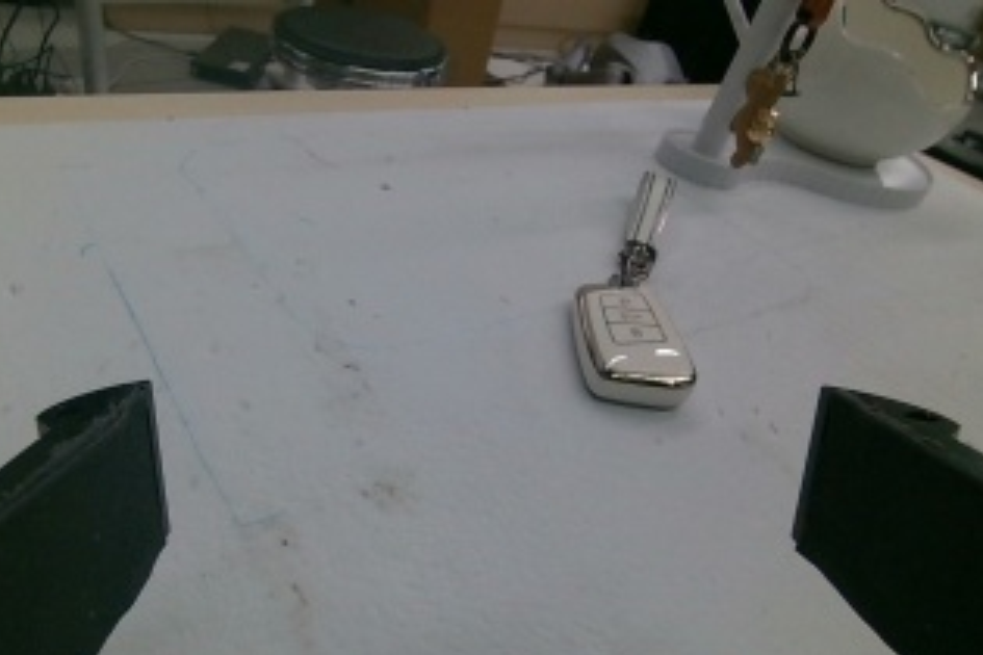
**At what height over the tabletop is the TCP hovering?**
~80mm.

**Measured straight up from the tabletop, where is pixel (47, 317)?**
~0mm.

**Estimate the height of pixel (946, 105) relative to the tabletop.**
~67mm.

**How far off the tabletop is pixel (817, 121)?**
~39mm.

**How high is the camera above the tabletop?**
~157mm.

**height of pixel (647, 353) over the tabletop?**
~16mm.

